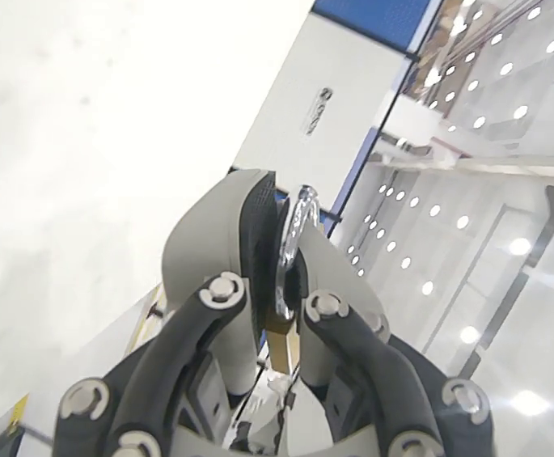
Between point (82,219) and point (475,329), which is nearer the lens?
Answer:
Point (82,219)
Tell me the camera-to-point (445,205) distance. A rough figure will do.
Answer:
32 feet
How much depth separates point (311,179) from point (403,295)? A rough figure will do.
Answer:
23 feet
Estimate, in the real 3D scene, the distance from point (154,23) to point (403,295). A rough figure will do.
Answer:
35 feet
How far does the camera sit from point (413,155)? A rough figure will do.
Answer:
34 feet
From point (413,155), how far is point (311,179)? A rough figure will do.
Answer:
27 feet
